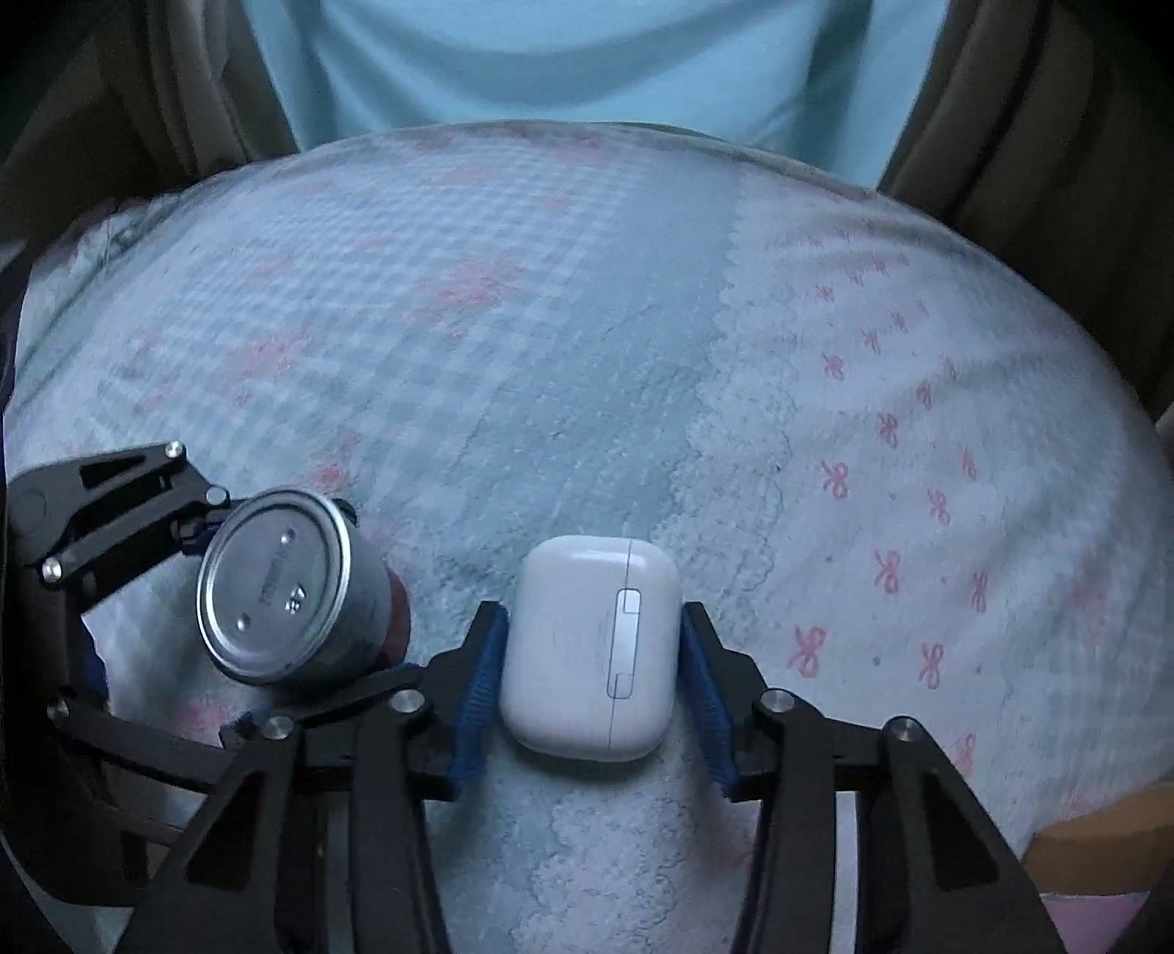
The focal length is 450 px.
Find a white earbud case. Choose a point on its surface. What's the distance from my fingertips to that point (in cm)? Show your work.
Where the fingertips would meet: pixel (590, 623), depth ~ 12.9 cm
White earbud case: pixel (591, 649), depth ~ 9.3 cm
Ahead = object depth - fingertip depth = 9.3 - 12.9 = -3.6 cm
Right of the fingertips ~ 0.0 cm
Down from the fingertips ~ -0.4 cm
Straight-line distance = sqrt(ahead**2 + right**2 + down**2) = sqrt((-3.6)**2 + 0.0**2 + (-0.4)**2) = 3.6 cm
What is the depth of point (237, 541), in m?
0.090
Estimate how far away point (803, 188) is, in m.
0.245
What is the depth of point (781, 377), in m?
0.150
